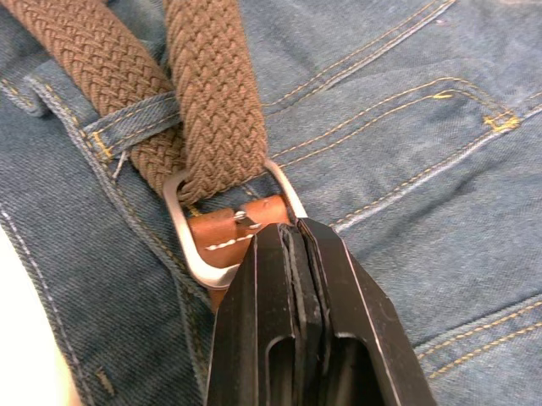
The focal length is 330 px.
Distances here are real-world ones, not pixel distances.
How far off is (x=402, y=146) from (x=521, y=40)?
13.0 centimetres

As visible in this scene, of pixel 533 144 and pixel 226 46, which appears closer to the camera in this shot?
pixel 226 46

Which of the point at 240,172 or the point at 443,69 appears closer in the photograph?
the point at 240,172

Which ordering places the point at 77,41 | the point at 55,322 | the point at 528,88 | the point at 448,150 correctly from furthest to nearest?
the point at 528,88, the point at 448,150, the point at 77,41, the point at 55,322

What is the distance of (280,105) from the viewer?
15.1 cm

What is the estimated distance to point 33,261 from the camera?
0.341 ft

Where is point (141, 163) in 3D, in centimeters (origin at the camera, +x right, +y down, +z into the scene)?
(-4.4, -1.3, 11.3)

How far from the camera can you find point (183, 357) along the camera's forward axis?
0.318 feet

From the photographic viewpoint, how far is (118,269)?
106 millimetres

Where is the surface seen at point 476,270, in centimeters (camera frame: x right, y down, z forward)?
(7.9, 2.6, 12.4)

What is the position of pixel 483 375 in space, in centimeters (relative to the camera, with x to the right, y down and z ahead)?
(7.0, 5.7, 10.7)

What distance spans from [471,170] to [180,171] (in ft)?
0.403

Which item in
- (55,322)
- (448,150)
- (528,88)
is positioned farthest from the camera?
(528,88)

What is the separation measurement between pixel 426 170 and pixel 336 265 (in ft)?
0.294

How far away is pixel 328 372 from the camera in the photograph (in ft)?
0.197

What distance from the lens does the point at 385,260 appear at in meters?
0.118

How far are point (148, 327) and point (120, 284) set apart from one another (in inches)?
0.65

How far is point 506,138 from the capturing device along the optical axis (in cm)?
15.5

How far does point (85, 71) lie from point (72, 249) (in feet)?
0.203

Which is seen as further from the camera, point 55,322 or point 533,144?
point 533,144

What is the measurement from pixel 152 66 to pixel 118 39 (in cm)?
1.6

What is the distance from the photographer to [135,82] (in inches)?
4.56

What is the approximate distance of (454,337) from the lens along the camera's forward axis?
0.110 meters
